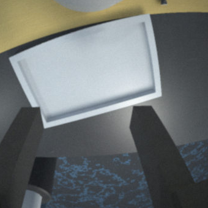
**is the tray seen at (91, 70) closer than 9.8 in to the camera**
Yes

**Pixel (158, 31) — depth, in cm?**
About 15.5 cm

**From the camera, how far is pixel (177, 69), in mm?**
About 181 mm

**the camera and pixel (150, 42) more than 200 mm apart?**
No

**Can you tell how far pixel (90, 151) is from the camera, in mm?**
About 230 mm

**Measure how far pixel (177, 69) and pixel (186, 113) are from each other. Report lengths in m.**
About 0.075 m

